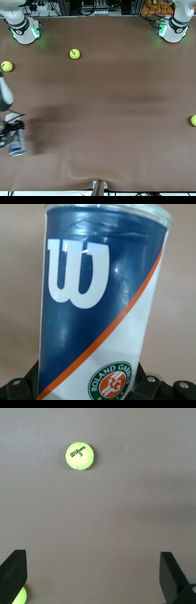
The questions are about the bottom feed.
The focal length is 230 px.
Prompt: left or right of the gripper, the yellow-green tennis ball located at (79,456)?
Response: left

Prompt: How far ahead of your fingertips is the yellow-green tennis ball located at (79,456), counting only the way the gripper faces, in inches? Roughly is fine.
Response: around 15 inches

